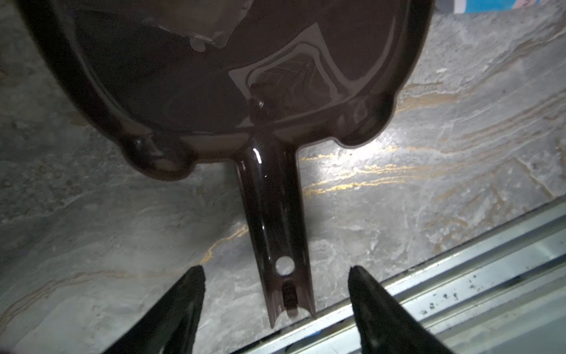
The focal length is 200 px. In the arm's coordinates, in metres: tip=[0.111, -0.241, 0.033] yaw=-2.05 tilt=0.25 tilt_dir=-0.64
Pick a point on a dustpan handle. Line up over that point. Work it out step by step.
Dustpan handle: at (276, 220)
Going straight down, the gripper lands at: (274, 245)
Offset right in the picture ~ 0.001 m
Offset up in the picture ~ 0.015 m
Picture right, in the arm's axes = (cos(yaw), sin(yaw)) = (cos(-2.05), sin(-2.05)) = (-0.461, -0.887)
Picture up, in the arm's axes = (-sin(yaw), cos(yaw)) = (0.887, -0.461)
Move = offset right * picture right + offset up * picture up = 0.001 * (-0.461, -0.887) + 0.015 * (0.887, -0.461) = (0.013, -0.008) m
Target = tip + move = (0.111, -0.241) + (0.013, -0.008) = (0.124, -0.249) m
Length of the move = sqrt(0.013**2 + (-0.008)**2) = 0.015 m
Lined up already (within 0.02 m)? 0.015 < 0.02, so yes
